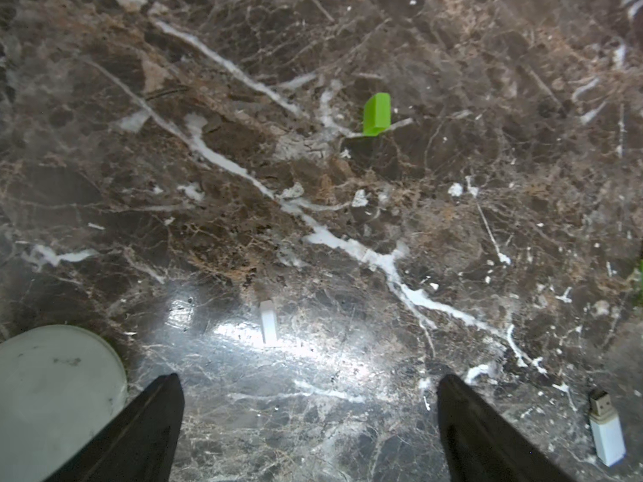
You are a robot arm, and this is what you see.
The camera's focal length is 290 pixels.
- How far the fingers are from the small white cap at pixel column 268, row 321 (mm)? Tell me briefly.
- approx 72 mm
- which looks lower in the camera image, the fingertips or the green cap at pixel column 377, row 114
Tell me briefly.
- The fingertips are lower in the camera image.
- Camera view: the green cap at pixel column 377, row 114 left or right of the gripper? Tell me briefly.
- Should be right.
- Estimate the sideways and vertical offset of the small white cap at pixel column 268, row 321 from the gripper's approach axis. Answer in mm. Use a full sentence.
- The gripper should go 21 mm to the left and 31 mm down.
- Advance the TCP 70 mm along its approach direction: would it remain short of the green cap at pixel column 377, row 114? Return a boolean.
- true
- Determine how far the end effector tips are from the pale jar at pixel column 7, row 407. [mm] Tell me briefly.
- 104 mm.
